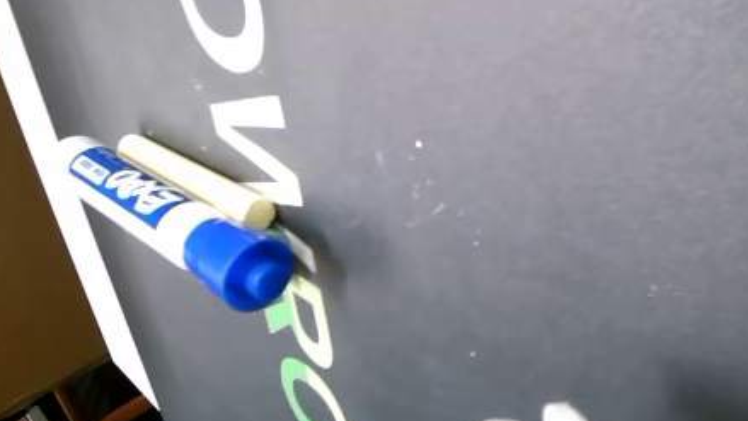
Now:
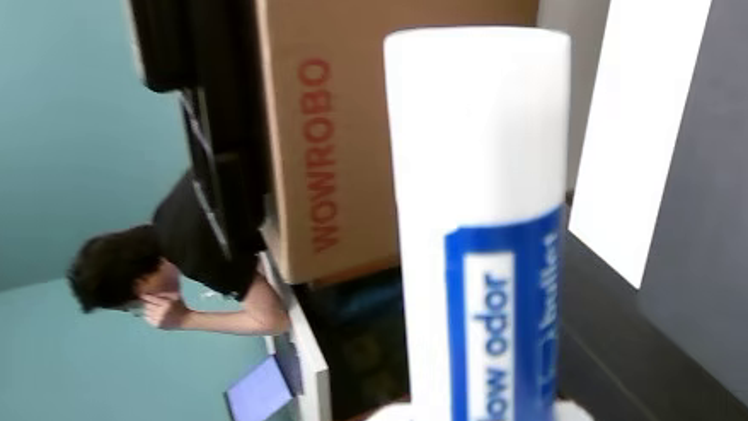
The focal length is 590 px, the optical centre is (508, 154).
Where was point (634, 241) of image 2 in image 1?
[139, 367]
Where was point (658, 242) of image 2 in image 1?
[146, 366]
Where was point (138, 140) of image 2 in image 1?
out of view
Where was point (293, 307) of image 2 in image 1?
out of view
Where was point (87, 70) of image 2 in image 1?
out of view
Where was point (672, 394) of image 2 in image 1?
hidden
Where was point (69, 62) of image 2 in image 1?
out of view
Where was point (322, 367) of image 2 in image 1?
out of view
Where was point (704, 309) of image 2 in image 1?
out of view
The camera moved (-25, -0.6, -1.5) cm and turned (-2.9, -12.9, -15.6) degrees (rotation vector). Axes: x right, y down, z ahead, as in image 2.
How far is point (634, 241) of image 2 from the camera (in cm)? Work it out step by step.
In image 1: (139, 367)
Lens distortion: small
Corrected for the turn = (139, 367) rotated by (2.9, 12.9, 15.6) degrees = (272, 236)
Shift in x = 272 - 634 = -362 px
Pixels from centre = 272 - 508 = -236 px
Depth = (focal length * move right - pixels from centre * move ahead) / shift = (590 * (-25) - (-236) * (-1.5)) / (-362) = (-14750 - 354) / (-362) = -15104 / (-362) = 41.7 cm
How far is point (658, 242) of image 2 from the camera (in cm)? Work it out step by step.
In image 1: (146, 366)
Lens distortion: small
Corrected for the turn = (146, 366) rotated by (2.9, 12.9, 15.6) degrees = (278, 237)
Shift in x = 278 - 658 = -380 px
Pixels from centre = 278 - 508 = -230 px
Depth = (focal length * move right - pixels from centre * move ahead) / shift = (590 * (-25) - (-230) * (-1.5)) / (-380) = (-14750 - 345) / (-380) = -15095 / (-380) = 39.7 cm
